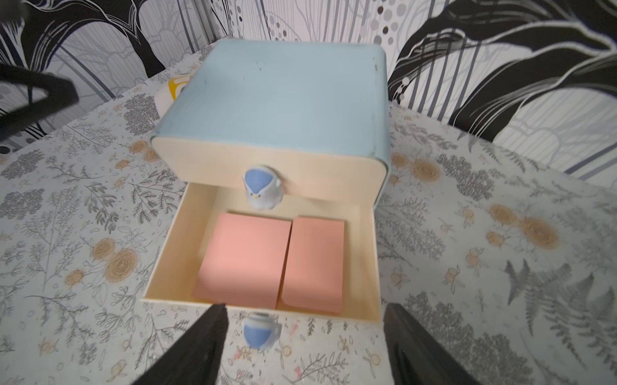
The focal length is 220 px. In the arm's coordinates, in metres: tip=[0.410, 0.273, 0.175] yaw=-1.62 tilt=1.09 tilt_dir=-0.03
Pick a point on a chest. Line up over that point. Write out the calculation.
Chest: pixel (283, 97)
Where the gripper would land: (311, 341)
Gap right in the picture ≈ -0.019 m
Gap up in the picture ≈ 0.135 m
Picture right, in the arm's axes = (cos(yaw), sin(yaw)) = (cos(-1.62), sin(-1.62)) = (-0.049, -0.999)
Picture up, in the arm's axes = (-sin(yaw), cos(yaw)) = (0.999, -0.049)
Move = gap right · picture right + gap up · picture up = -0.019 · (-0.049, -0.999) + 0.135 · (0.999, -0.049) = (0.136, 0.012) m
Goal = tip + move = (0.410, 0.273) + (0.136, 0.012) = (0.546, 0.285) m
Distance to move = √(0.136² + 0.012²) = 0.137 m
Lined up already (within 0.02 m)? 0.137 ≥ 0.02, so no
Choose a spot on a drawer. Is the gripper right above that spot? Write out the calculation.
Drawer: pixel (166, 253)
Where the gripper would land: (311, 341)
Gap right in the picture ≈ -0.117 m
Gap up in the picture ≈ 0.049 m
Picture right, in the arm's axes = (cos(yaw), sin(yaw)) = (cos(-1.62), sin(-1.62)) = (-0.049, -0.999)
Picture up, in the arm's axes = (-sin(yaw), cos(yaw)) = (0.999, -0.049)
Move = gap right · picture right + gap up · picture up = -0.117 · (-0.049, -0.999) + 0.049 · (0.999, -0.049) = (0.055, 0.114) m
Goal = tip + move = (0.410, 0.273) + (0.055, 0.114) = (0.465, 0.387) m
Distance to move = √(0.055² + 0.114²) = 0.127 m
Lined up (within 0.02 m)? 0.127 ≥ 0.02, so no
